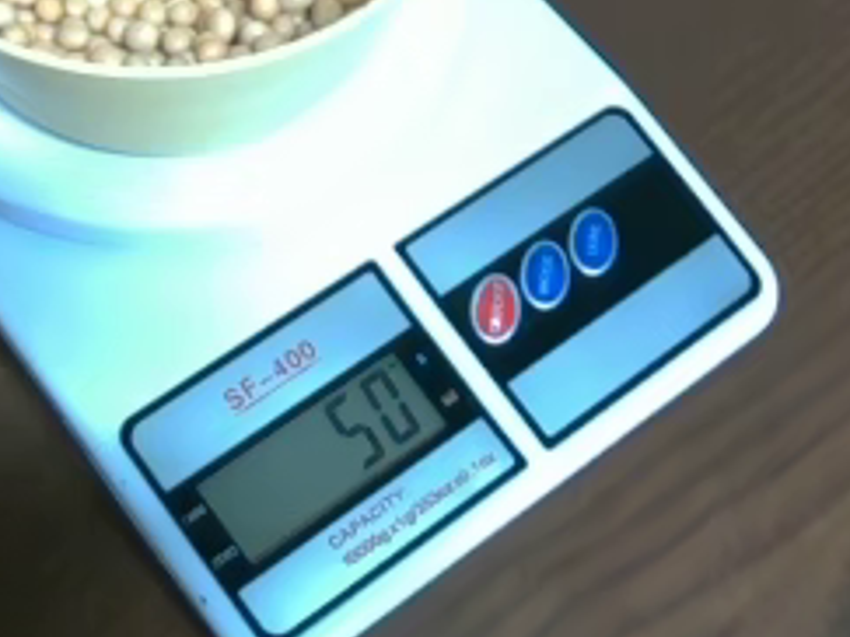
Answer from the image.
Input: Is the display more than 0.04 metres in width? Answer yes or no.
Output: No.
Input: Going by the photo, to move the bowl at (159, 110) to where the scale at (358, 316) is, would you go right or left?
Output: Right.
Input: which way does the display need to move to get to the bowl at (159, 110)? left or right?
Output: Left.
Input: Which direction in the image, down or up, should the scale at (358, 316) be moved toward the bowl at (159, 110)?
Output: Up.
